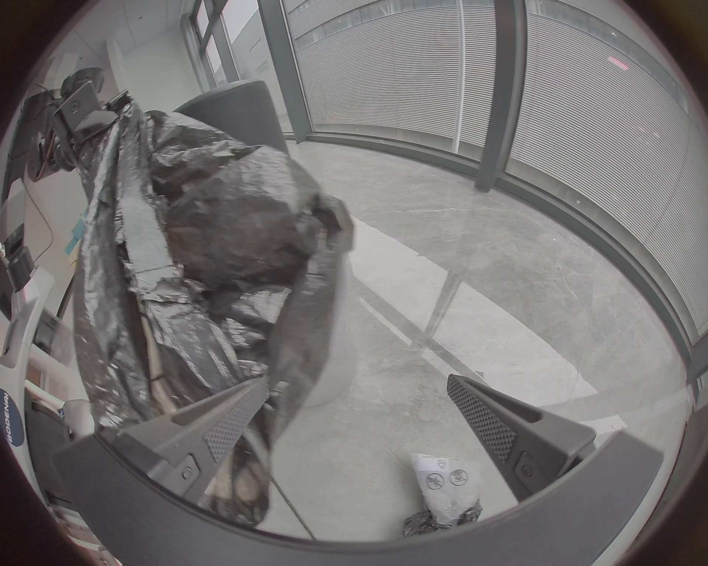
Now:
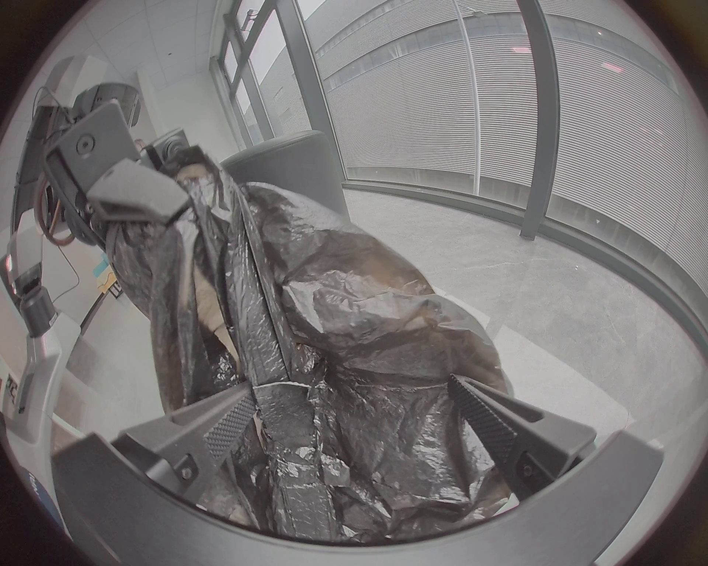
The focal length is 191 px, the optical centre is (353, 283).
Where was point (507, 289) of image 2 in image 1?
[447, 231]
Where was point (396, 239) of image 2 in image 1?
[348, 185]
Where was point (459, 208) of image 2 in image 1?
[419, 160]
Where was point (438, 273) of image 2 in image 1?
[380, 215]
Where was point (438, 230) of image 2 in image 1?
[392, 178]
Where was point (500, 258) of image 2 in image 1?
[446, 204]
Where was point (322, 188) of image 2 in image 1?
[257, 130]
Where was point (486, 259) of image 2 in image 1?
[432, 204]
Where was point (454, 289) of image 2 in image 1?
[392, 228]
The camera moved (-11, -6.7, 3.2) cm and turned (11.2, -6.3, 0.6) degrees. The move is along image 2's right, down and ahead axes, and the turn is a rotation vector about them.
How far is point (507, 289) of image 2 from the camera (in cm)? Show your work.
Same point in image 1: (447, 231)
Lens distortion: too large to triangulate
Estimated depth: about 41.9 cm
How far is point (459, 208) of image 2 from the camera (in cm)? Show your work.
Same point in image 1: (419, 160)
Lens distortion: too large to triangulate
Estimated depth: about 78.8 cm
